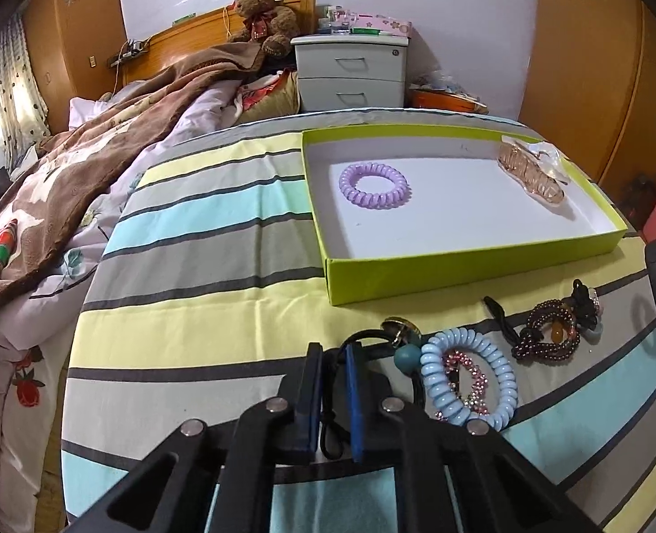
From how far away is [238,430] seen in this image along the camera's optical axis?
0.204 feet

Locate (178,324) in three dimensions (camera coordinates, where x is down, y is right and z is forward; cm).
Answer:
(3.2, -8.6, 14.0)

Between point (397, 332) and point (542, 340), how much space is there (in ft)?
0.292

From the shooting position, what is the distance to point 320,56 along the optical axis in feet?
2.523

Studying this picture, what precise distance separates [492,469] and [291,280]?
0.436 feet

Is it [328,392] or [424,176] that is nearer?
[328,392]

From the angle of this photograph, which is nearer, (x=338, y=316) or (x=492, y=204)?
(x=338, y=316)

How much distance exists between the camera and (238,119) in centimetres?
68.8

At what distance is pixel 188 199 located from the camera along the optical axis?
0.217 meters

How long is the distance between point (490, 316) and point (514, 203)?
0.124 metres

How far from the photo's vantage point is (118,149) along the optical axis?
50.5cm

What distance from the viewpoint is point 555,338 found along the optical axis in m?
0.117

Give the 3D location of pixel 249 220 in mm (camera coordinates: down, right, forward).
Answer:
(-33, -56, 191)

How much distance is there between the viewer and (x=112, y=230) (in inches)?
13.61

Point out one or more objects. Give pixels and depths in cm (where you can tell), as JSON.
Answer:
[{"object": "purple coil hair tie", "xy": [373, 186]}, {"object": "blue coil tie", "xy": [468, 386]}, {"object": "black elastic hair tie", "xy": [333, 429]}, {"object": "white nightstand", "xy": [351, 73], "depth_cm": 80.3}, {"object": "teddy bear", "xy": [265, 15]}, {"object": "lime-green tray", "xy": [472, 271], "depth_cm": 13.8}]

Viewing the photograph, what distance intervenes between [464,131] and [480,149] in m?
0.029

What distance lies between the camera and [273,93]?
2.674ft

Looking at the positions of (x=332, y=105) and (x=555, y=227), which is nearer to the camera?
(x=555, y=227)
